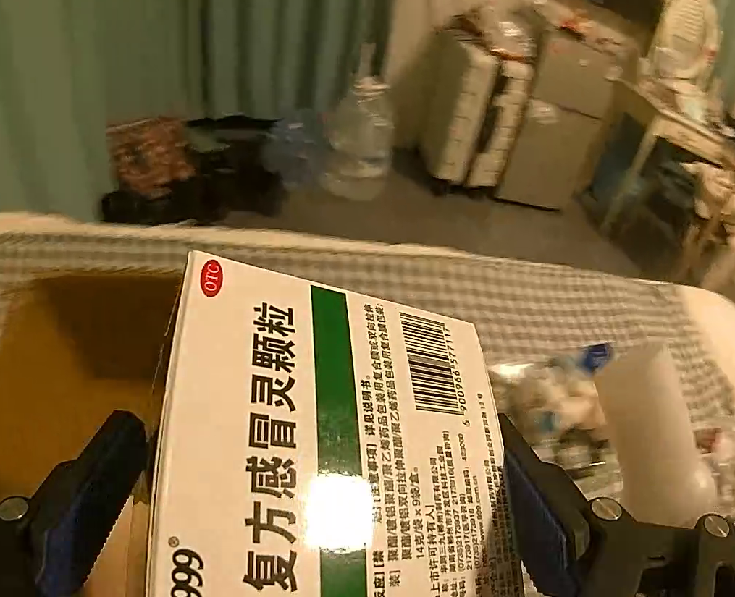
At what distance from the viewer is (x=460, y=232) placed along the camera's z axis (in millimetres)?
1680

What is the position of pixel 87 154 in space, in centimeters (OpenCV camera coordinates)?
(-77.4, -41.1, 102.7)

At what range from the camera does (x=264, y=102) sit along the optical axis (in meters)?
1.910

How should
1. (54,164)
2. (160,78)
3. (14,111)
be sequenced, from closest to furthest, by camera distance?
(14,111) → (54,164) → (160,78)

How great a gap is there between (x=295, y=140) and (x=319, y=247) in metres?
1.148

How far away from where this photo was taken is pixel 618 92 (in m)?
1.720

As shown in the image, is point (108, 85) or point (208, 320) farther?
point (108, 85)

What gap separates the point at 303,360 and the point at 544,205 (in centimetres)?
205.0

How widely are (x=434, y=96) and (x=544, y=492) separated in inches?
75.85

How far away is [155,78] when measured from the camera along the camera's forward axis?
147.7 cm

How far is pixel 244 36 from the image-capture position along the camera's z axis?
1.661 metres

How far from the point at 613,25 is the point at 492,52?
833 millimetres

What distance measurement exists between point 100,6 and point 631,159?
217.7cm

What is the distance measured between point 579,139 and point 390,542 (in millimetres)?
1958

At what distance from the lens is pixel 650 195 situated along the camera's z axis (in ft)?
5.747

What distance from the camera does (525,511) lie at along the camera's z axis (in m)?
0.089

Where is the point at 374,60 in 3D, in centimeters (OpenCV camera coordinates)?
(5.6, -105.0, 177.7)

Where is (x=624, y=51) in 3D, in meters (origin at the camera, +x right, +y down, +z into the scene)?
(1.293, -1.169, 1.652)

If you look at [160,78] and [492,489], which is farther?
[160,78]

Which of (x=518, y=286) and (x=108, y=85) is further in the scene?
(x=108, y=85)

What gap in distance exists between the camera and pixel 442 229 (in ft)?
5.463

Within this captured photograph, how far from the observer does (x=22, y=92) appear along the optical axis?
2.061 ft

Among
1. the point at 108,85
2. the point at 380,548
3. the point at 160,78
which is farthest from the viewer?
the point at 160,78
